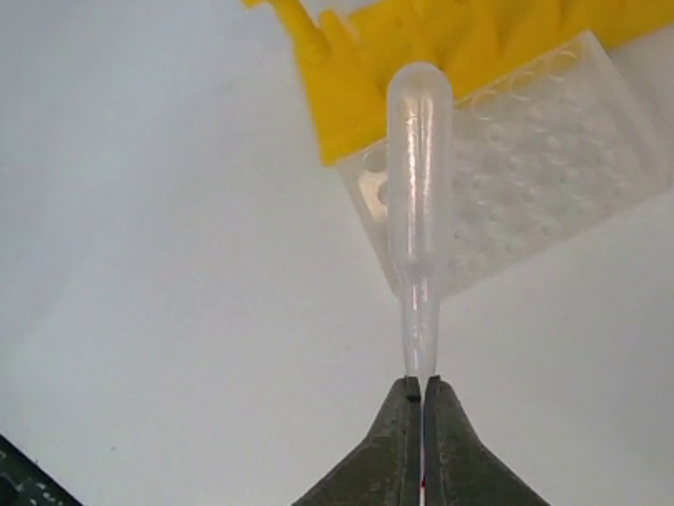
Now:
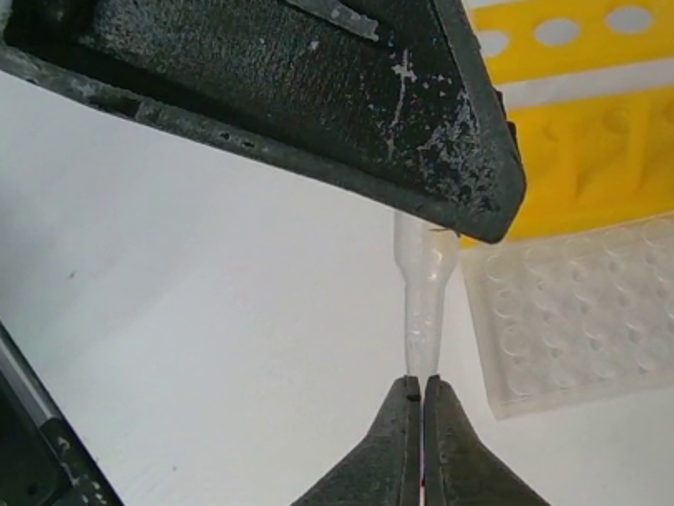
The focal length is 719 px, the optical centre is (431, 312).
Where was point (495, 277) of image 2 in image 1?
[375, 172]
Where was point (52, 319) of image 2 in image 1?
out of view
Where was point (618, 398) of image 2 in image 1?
[526, 261]
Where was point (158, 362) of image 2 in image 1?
[73, 351]
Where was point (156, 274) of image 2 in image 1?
[51, 267]
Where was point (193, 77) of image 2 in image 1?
moved
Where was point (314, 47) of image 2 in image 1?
moved
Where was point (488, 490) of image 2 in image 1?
on the gripper
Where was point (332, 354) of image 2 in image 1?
[240, 295]
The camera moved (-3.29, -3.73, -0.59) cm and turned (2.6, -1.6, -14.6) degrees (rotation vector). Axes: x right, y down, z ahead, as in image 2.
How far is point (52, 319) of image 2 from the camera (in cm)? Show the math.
Match in image 1: out of view, so can't triangulate
Depth by eye ≈ 41.9 cm
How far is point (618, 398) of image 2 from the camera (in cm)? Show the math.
Match in image 1: (526, 261)
Lens distortion: small
Corrected for the turn = (526, 261) rotated by (-2.6, 1.6, 14.6) degrees = (552, 321)
Parallax in y = 321 - 398 = -77 px
Pixels from centre = 321 - 312 = 9 px
Depth = (focal length · move down - pixels from centre · move ahead) / parallax = (719 · (-3.73) - 9 · (-0.59)) / (-77) = (-2681.87 - (-5.31)) / (-77) = -2676.56 / (-77) = 34.8 cm
